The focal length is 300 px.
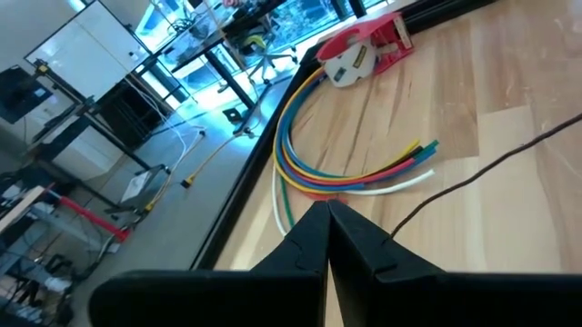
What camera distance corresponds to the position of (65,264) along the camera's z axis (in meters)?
2.872

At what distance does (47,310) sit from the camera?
242.9 cm

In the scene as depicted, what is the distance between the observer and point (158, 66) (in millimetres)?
4218

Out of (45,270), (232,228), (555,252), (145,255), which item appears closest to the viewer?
(555,252)

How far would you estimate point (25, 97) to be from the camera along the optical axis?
242.4cm

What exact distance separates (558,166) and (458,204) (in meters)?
0.069

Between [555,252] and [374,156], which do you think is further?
[374,156]

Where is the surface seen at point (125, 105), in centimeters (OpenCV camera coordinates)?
(-233.8, -84.0, 405.3)

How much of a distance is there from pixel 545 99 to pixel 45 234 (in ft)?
11.473

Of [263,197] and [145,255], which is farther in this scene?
[145,255]

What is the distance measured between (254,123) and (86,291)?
199.8cm

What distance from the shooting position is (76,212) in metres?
2.531

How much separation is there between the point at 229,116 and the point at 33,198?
178.7cm

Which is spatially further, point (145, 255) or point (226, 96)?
point (226, 96)

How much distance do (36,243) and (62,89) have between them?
1390mm

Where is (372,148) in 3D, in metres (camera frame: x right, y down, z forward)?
(0.088, -0.020, 0.330)

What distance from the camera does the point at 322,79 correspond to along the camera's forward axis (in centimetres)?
52.2

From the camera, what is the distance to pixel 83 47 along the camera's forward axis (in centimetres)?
349.3

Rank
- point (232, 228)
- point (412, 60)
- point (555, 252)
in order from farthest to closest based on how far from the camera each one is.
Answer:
point (412, 60)
point (232, 228)
point (555, 252)

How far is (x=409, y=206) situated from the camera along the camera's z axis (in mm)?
252

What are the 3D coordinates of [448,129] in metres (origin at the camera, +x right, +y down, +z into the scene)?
(0.152, -0.036, 0.287)

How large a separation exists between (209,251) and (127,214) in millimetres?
3019

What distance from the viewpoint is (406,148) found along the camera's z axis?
27.4 cm
